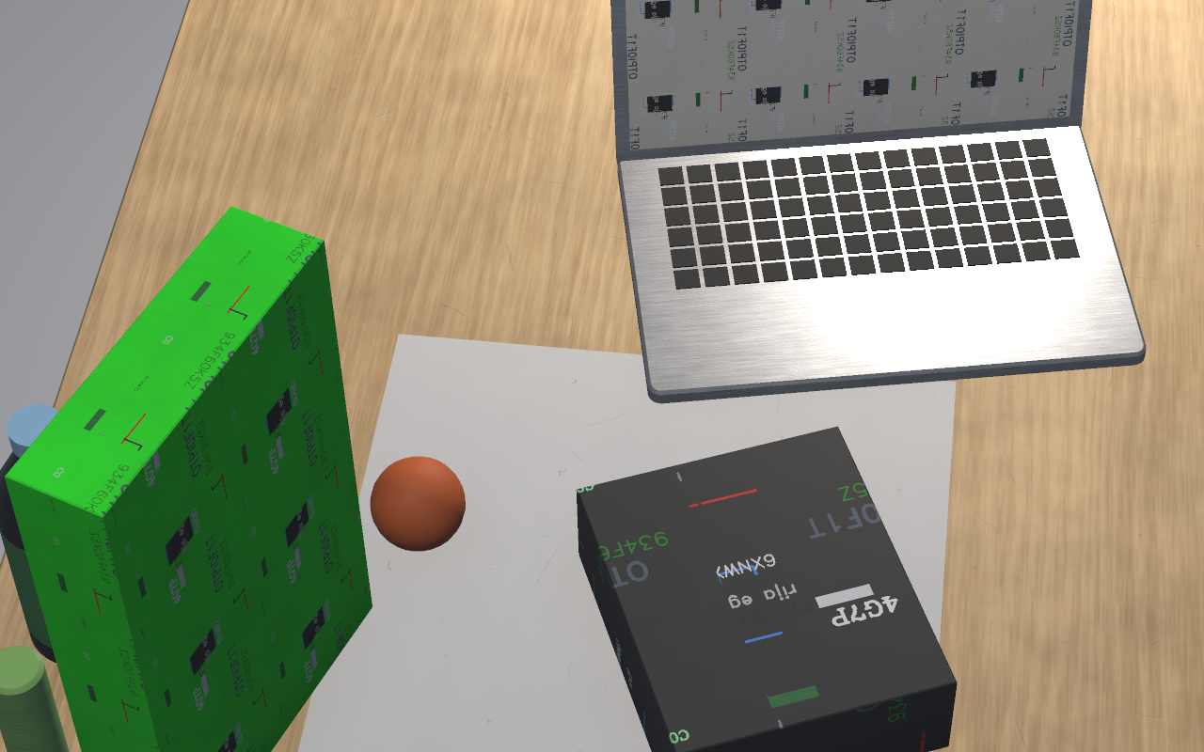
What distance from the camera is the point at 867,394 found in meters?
1.757

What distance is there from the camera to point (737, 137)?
1877 millimetres

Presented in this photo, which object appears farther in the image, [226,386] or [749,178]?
[749,178]

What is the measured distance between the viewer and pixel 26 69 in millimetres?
3161

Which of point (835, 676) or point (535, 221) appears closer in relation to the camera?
point (835, 676)

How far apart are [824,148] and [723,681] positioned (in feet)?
1.580

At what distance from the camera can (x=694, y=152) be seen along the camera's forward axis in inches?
74.10

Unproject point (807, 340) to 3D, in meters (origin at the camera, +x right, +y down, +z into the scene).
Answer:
(0.130, -0.022, 1.771)

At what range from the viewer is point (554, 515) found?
1697 millimetres

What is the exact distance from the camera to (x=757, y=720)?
4.984ft

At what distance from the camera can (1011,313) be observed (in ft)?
5.852

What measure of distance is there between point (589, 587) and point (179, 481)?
0.365m

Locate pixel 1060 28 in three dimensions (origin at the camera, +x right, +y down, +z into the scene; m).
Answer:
(0.302, -0.229, 1.846)

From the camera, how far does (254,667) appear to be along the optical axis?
1524mm

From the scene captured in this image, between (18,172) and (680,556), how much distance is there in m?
1.640

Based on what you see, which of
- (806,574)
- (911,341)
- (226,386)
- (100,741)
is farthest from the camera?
(911,341)

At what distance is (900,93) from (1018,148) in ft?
0.293
